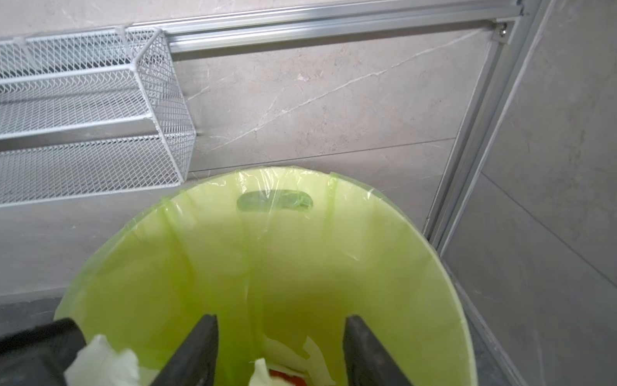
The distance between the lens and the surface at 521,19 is 34.4cm.
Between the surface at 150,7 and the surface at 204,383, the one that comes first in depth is the surface at 204,383.
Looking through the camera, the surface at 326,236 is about 28.2cm away.
